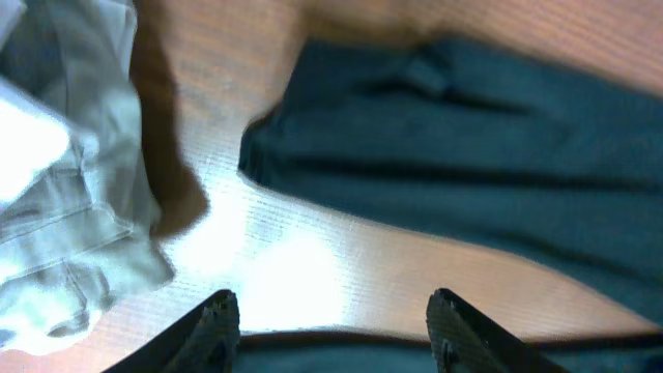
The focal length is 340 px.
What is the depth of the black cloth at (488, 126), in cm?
21.9
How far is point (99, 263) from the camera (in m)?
0.162
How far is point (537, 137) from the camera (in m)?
0.223
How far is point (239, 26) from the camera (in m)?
0.184
